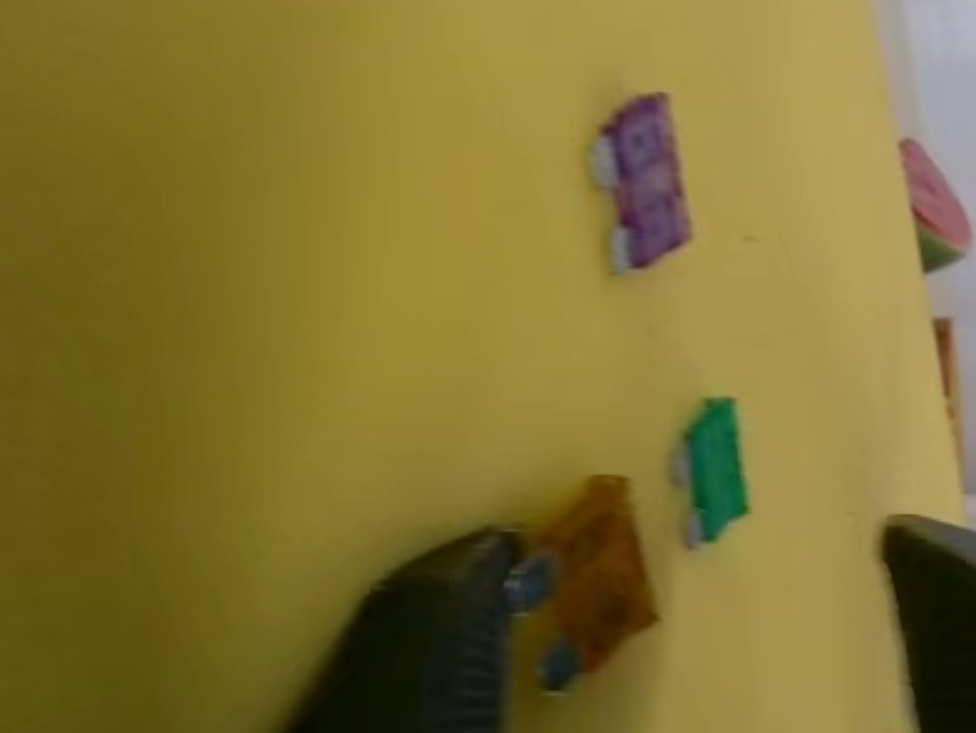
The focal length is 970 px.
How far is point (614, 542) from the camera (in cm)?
10.9
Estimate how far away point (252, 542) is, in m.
0.067
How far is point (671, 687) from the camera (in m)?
0.128
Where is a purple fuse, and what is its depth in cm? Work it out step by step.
Pixel: (634, 152)
Opposite edges: (625, 106), (652, 263)
Size in the image = √((652 − 625)² + (263 − 106)²) = 159 px
True size ≈ 1.8 cm
Distance = focal length × true size ÷ size in the image = 970 × 1.8 ÷ 159 = 11.0 cm
